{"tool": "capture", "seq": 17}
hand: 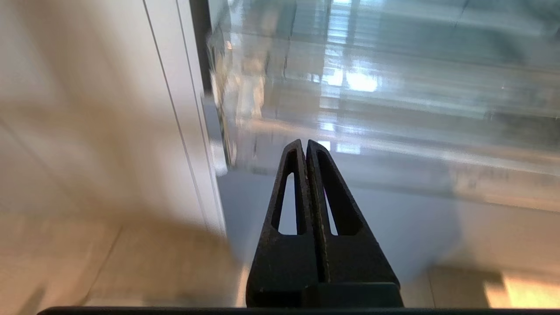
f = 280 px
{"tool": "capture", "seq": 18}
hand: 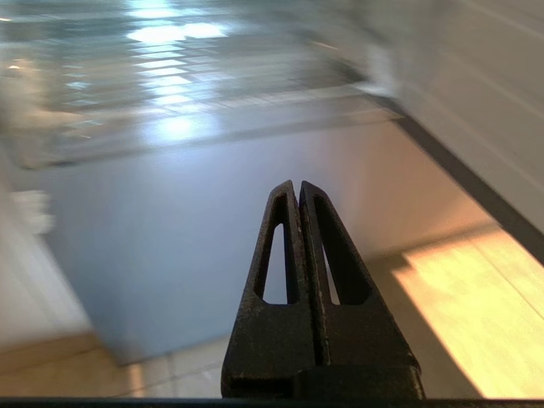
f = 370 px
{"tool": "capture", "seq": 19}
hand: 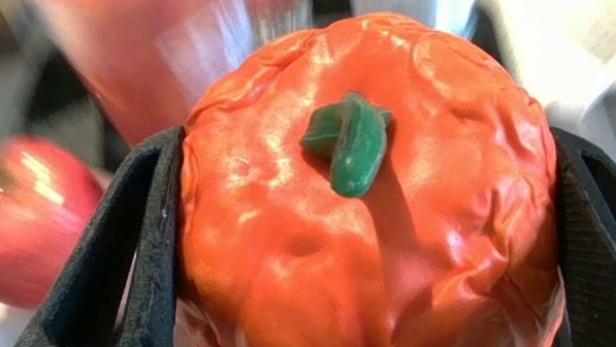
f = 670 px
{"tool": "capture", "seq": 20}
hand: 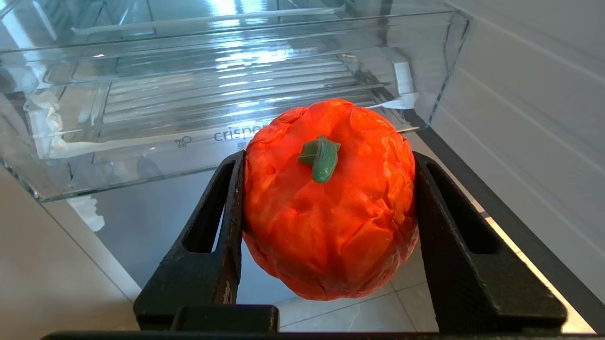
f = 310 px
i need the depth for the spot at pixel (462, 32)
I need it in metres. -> Around 0.27 m.
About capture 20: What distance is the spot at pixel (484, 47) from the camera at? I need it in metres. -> Around 0.26 m.
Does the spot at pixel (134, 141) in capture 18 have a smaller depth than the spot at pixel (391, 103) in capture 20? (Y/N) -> N.
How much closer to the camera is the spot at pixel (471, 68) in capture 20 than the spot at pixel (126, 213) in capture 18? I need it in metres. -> 0.31 m.
